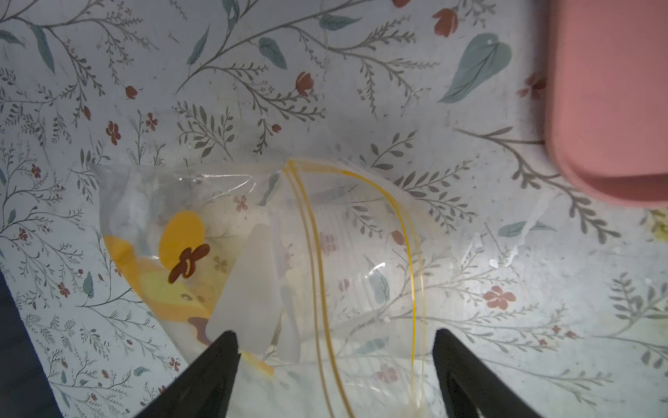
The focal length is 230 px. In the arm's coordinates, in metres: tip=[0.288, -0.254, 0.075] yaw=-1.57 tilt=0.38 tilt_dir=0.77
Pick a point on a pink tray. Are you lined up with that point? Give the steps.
Pink tray: pixel (606, 129)
Where the gripper would land: (358, 272)
Offset right in the picture ≈ 0.107 m
Offset up in the picture ≈ 0.080 m
Picture right, in the arm's axes = (cos(yaw), sin(yaw)) = (cos(-1.57), sin(-1.57)) = (0.001, -1.000)
Picture up, in the arm's axes = (-sin(yaw), cos(yaw)) = (1.000, 0.001)
Move = offset right × picture right + offset up × picture up = 0.107 × (0.001, -1.000) + 0.080 × (1.000, 0.001) = (0.080, -0.107) m
Target = tip + move = (0.288, -0.254) + (0.080, -0.107) = (0.368, -0.361) m
Distance to move = √(0.080² + (-0.107)²) = 0.134 m
Lined up (within 0.02 m)? 0.134 ≥ 0.02, so no
